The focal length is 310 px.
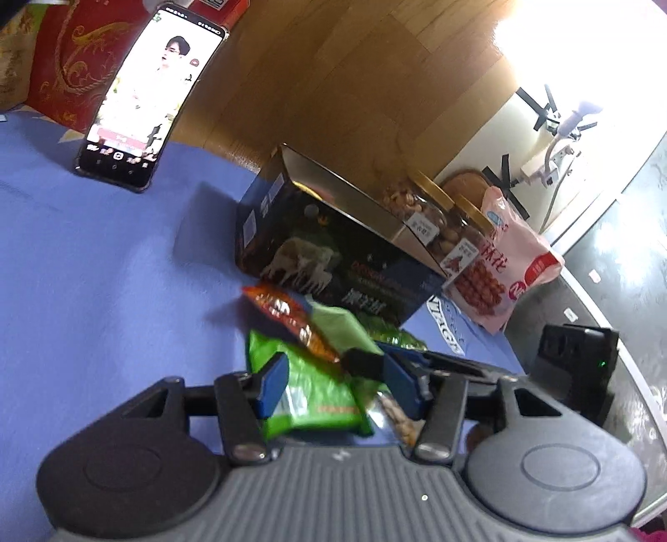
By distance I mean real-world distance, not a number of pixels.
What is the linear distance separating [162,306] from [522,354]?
2.573 feet

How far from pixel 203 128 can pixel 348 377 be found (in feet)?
1.19

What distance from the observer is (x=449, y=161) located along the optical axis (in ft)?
1.61

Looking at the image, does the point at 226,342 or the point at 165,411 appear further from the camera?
the point at 226,342

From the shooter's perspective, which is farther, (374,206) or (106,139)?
(374,206)

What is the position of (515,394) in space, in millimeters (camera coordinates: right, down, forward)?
(56, 34, 84)

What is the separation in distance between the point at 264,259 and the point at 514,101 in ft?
1.71

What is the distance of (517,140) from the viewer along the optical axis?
485mm

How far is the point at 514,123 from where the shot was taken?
45.7 centimetres

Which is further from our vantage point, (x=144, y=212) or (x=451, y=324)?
(x=451, y=324)

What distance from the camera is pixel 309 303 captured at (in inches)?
10.69

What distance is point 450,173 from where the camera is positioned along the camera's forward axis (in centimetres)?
51.1

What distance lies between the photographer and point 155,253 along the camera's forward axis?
0.608 ft

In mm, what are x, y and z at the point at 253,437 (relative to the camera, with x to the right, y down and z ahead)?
(-20, 35, 64)

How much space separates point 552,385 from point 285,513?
0.22 meters

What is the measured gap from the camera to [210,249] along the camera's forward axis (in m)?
0.23

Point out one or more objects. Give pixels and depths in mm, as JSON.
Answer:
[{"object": "bright green packet", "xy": [317, 400], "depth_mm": 175}, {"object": "blue table", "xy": [104, 271], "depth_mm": 145}, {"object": "orange packet", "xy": [291, 317], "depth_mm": 207}, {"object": "open dark box", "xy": [333, 250], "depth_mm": 250}]

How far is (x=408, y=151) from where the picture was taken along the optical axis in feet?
1.51
